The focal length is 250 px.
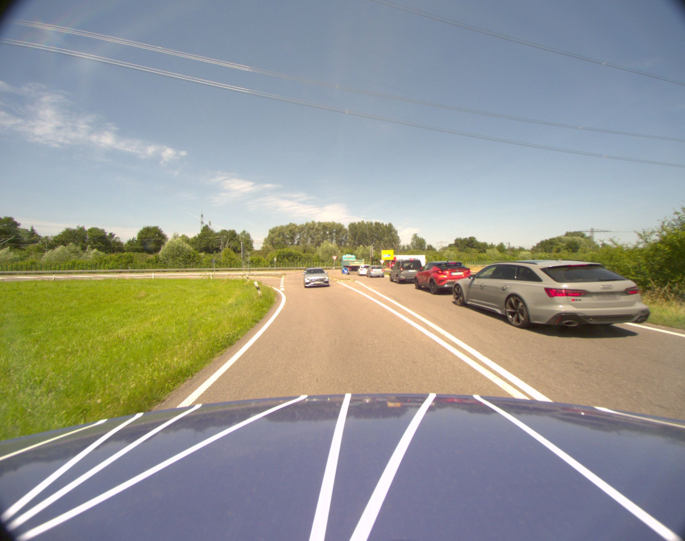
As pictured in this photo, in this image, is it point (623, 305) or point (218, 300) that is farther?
point (218, 300)

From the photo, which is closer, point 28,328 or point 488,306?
point 488,306

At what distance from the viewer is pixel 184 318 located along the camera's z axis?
1090cm

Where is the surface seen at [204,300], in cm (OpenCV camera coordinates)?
(-889, 192, 1633)

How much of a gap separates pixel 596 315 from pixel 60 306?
72.6 feet

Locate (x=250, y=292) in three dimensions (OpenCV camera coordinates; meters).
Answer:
(-6.14, 1.44, 16.80)

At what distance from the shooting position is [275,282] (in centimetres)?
2640

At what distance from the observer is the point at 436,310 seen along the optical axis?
27.5ft

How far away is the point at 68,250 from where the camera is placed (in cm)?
5299

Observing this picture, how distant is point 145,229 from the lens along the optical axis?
79.0m

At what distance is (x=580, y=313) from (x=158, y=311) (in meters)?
15.8

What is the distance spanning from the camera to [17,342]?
7.79m

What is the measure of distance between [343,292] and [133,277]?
1702 inches

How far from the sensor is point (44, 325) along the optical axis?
1012cm

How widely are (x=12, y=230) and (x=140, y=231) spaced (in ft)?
99.4

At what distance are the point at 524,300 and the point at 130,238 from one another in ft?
339

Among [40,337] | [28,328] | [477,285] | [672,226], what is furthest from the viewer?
[672,226]

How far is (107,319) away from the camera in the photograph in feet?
35.7

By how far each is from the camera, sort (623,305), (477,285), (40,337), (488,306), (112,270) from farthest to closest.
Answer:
(112,270) > (40,337) > (477,285) > (488,306) > (623,305)

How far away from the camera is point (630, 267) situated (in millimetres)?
12810

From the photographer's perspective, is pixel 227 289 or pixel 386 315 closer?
pixel 386 315

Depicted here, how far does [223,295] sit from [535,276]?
18.3 metres

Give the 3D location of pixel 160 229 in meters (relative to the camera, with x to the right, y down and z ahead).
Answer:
(-58.10, -13.15, 81.37)
